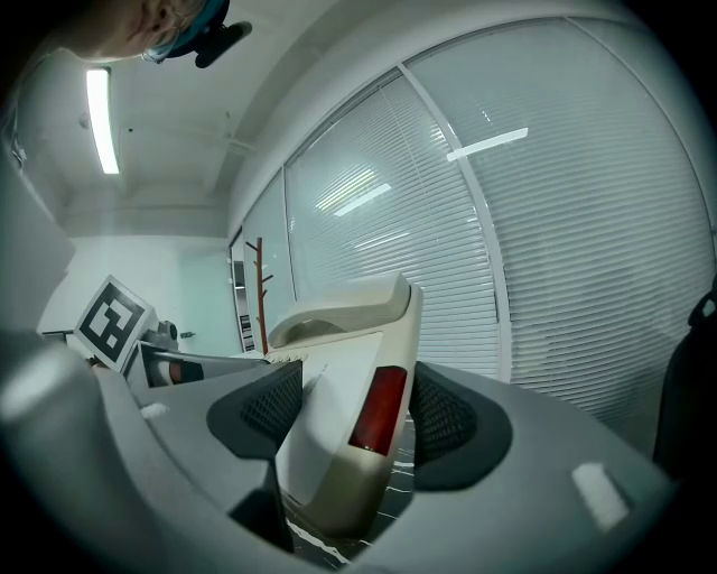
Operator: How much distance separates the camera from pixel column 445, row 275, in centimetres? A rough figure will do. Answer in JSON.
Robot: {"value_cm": 57}
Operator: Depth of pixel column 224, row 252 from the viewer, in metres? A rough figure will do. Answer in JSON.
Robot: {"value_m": 2.65}
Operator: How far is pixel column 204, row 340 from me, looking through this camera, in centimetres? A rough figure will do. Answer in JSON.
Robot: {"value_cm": 217}
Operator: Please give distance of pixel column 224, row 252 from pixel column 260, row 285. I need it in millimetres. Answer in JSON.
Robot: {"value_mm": 2469}
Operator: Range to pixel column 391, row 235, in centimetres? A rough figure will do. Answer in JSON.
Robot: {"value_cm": 70}
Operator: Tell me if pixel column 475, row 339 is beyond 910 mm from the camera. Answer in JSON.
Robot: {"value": false}
